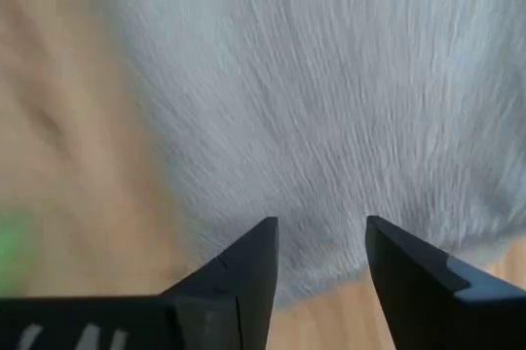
Operator: Gust hitting the fuzzy grey towel at pixel (345, 110) on its centre-facing side: would it move left or right in the photo?
[A] left [B] right
Robot: [B] right
Operator: Would the part of the fuzzy grey towel at pixel (345, 110) survive a crop that discards the left half of the image?
[A] yes [B] no
Robot: [A] yes
